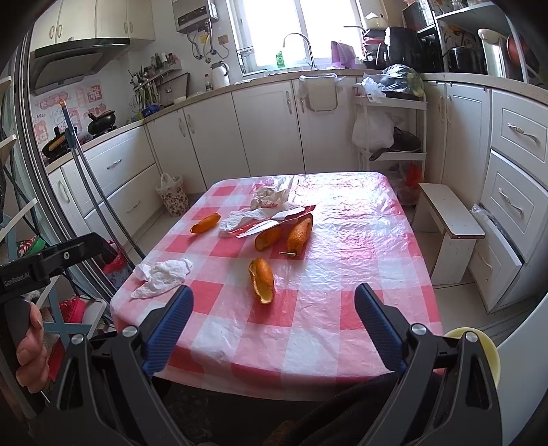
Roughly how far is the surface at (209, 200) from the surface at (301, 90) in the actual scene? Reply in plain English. Straight line: 33.0 in.
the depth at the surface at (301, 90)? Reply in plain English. About 37.0 in.
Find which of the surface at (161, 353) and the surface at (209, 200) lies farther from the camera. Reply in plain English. Farther: the surface at (209, 200)
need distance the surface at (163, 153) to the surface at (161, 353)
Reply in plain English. 64.6 in or so.
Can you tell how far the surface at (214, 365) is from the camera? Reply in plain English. It's roughly 7.7 in from the lens.
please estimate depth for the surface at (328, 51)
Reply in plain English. Somewhere near 45.9 in.
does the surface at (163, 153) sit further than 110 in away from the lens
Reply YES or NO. NO
